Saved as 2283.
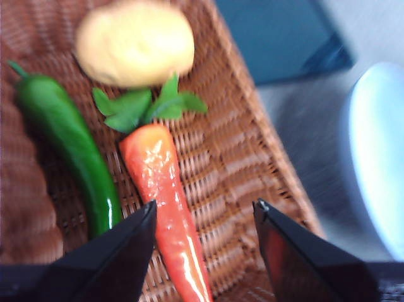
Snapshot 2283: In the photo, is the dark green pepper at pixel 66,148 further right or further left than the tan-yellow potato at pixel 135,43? Left
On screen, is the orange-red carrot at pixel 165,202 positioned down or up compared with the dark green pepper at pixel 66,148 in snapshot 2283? Down
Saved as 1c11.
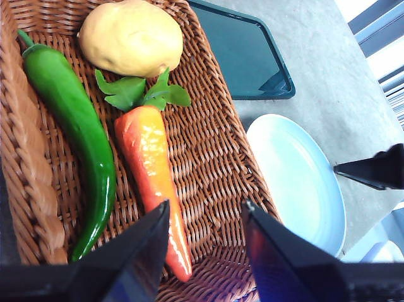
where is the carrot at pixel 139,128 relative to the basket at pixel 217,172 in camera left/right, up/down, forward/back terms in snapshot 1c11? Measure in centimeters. 6.2 cm to the left / 3.9 cm up / 5.8 cm back
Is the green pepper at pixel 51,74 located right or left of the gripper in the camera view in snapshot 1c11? Left
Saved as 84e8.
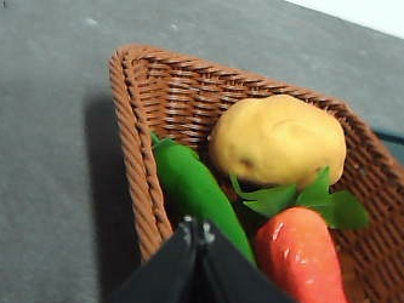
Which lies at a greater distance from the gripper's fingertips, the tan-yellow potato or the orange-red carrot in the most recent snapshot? The tan-yellow potato
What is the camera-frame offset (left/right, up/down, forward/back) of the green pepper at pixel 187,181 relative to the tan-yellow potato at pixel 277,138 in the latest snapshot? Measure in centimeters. 5.5 cm to the left / 2.2 cm down / 4.1 cm back
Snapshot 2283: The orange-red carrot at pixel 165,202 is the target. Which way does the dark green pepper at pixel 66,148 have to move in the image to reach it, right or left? Right
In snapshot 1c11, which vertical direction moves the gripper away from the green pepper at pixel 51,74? Down
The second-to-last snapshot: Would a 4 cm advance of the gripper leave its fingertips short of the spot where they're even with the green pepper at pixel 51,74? Yes
